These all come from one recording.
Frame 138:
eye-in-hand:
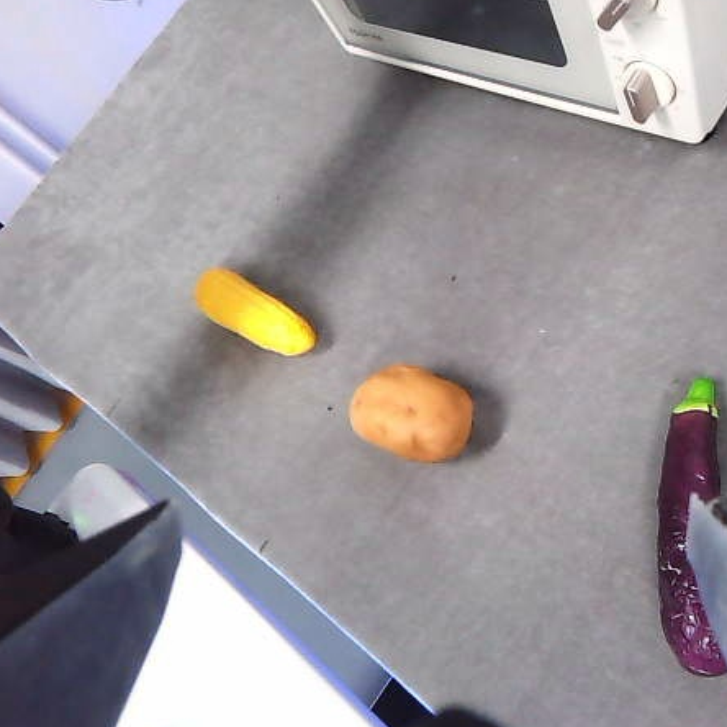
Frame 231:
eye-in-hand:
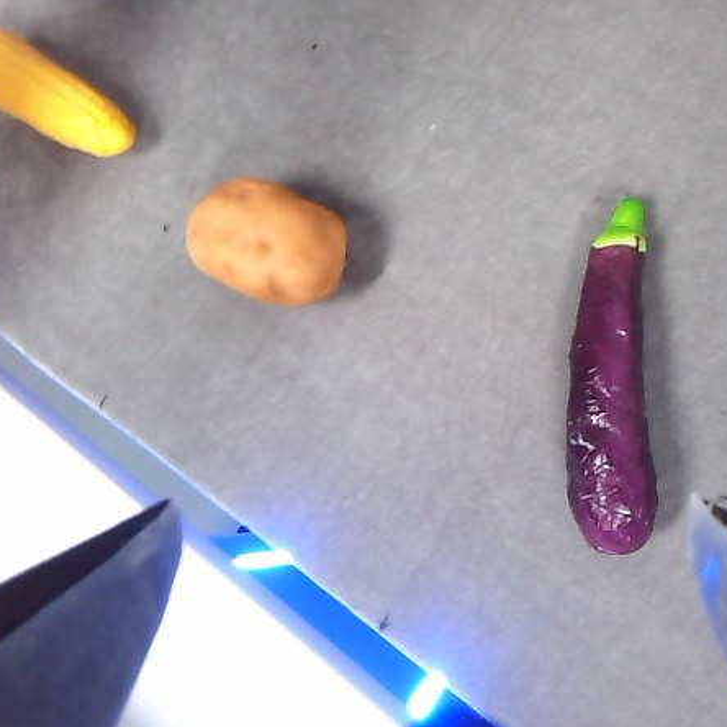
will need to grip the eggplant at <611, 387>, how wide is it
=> 0.033 meters
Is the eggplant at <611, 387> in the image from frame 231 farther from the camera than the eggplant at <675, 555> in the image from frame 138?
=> No
